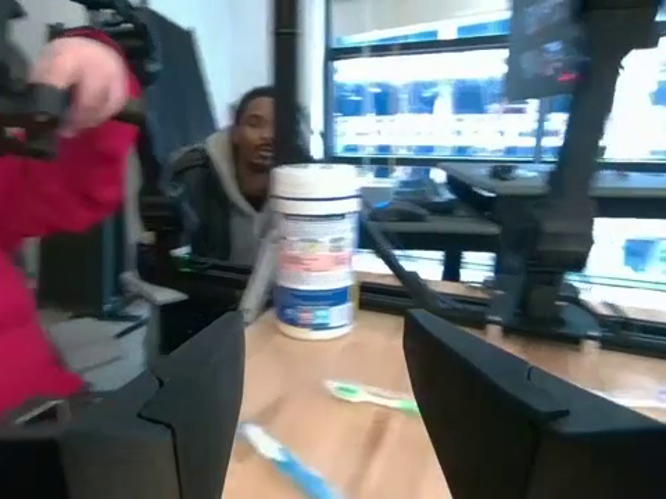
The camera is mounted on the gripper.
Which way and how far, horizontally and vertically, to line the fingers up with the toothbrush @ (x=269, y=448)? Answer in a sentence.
Go 26 millimeters left and 224 millimeters down.
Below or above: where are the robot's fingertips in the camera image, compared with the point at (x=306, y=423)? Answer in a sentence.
The robot's fingertips appear above the point at (x=306, y=423) in the camera image.
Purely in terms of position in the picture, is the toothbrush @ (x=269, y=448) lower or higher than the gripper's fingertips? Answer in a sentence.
In the picture, the toothbrush @ (x=269, y=448) appears lower than the gripper's fingertips.
